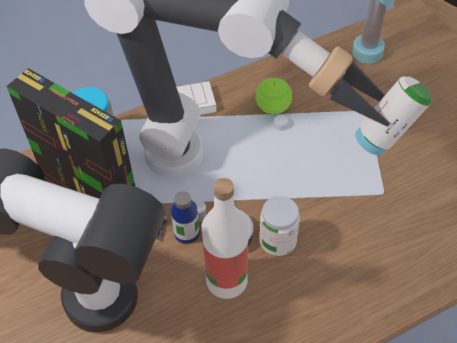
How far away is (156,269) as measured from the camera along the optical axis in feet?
4.172

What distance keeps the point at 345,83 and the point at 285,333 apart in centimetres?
44.6

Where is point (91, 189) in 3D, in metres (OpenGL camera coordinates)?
(-0.254, -0.032, -1.258)

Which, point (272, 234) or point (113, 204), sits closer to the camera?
point (113, 204)

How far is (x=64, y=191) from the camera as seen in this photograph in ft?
3.503

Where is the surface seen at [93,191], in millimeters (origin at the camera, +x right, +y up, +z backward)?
(-250, -36, -1259)

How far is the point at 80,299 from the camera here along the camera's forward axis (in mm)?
1172

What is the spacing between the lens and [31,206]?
42.02 inches

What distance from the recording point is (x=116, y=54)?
8.749 feet

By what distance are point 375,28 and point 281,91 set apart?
0.269m

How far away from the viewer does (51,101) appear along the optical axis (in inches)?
44.83

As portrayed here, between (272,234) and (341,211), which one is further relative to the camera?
(341,211)

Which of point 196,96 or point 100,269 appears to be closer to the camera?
point 100,269

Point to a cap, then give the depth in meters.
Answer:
(280, 122), 1.451 meters

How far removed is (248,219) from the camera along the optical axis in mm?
1292

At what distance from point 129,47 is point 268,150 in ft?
1.344

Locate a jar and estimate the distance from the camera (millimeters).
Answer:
[279, 226], 1200 millimeters

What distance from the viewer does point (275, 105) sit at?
4.727 feet

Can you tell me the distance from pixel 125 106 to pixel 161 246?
1.290 metres
